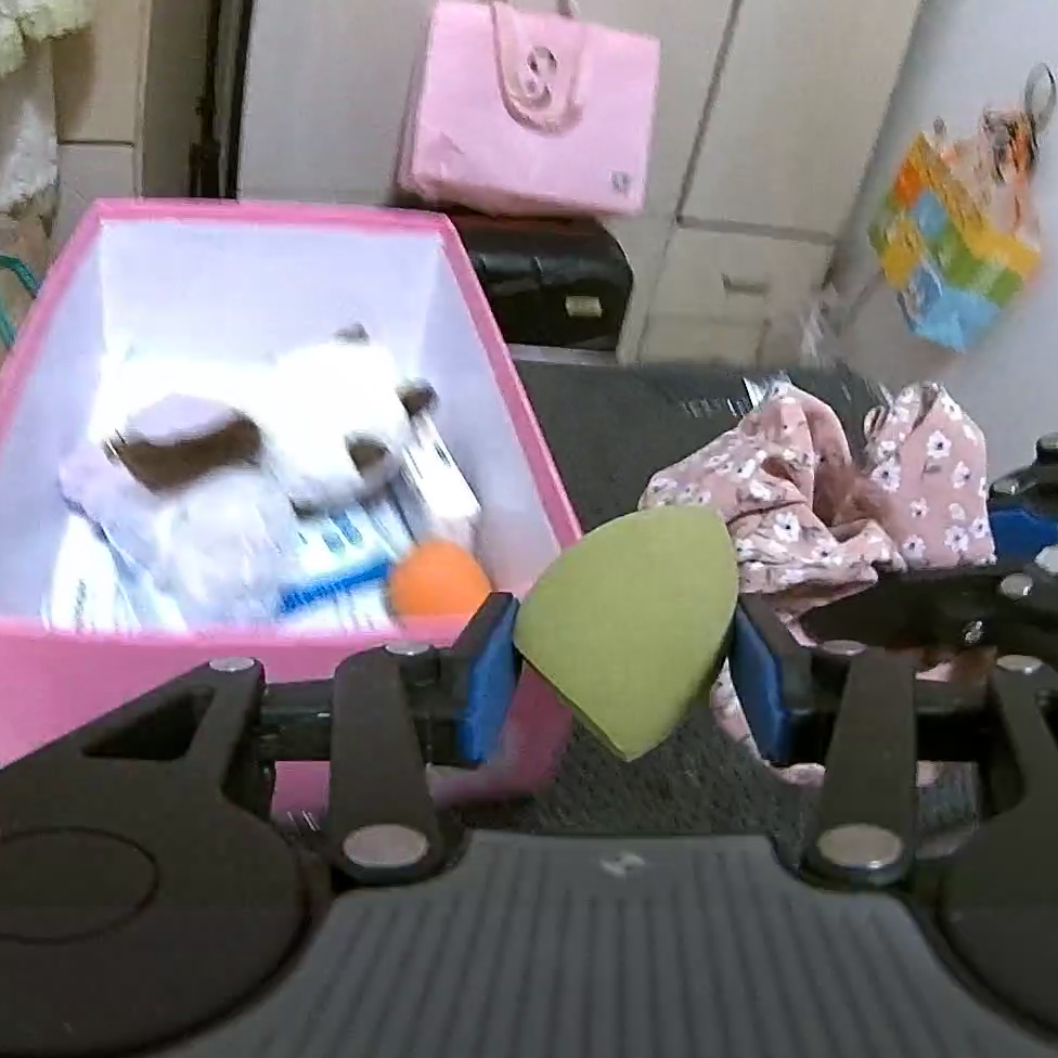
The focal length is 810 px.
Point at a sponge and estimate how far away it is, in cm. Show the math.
Location: (628, 622)
Edges: (562, 697), (727, 532)
Apparent span = sqrt((727 - 562)^2 + (697 - 532)^2) = 233 px
True span: about 4.1 cm
Distance from the camera = focal length * true span / apparent span = 810 * 4.1 / 233 = 14.3 cm
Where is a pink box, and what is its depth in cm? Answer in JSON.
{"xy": [170, 274], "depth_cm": 39.3}
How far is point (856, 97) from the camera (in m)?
1.268
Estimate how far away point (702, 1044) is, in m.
0.040
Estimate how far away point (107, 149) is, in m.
1.011
